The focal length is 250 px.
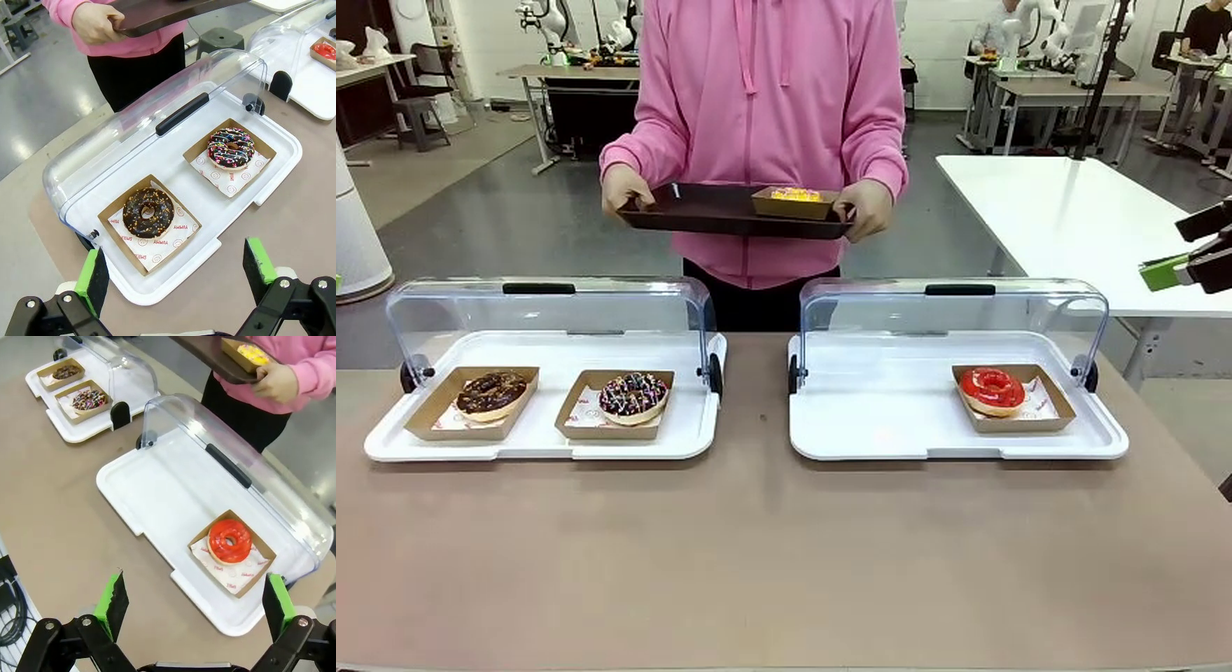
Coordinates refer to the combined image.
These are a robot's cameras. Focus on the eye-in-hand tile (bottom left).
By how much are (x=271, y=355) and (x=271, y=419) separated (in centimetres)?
29.6

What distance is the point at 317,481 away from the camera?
6.022 feet

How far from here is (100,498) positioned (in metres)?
0.55

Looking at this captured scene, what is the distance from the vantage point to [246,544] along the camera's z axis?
1.586 ft

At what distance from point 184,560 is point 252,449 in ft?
0.81

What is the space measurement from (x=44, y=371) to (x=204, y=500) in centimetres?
71.7

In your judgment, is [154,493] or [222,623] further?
[154,493]

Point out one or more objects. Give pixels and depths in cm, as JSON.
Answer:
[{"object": "red donut", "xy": [229, 540], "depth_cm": 49.5}]

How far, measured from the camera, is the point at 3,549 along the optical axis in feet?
1.98

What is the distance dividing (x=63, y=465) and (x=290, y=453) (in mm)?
1917

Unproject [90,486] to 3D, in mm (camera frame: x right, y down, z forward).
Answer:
(-177, -39, 559)

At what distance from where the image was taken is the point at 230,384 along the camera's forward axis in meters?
0.78

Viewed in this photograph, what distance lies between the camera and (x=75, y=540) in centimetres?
49.6

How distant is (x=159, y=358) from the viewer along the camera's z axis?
2406 millimetres

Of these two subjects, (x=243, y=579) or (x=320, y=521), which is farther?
(x=243, y=579)

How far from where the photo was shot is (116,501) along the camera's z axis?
0.52 m

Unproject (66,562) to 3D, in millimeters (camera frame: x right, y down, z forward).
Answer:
(-206, 116, 473)

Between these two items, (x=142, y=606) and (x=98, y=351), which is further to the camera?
(x=98, y=351)
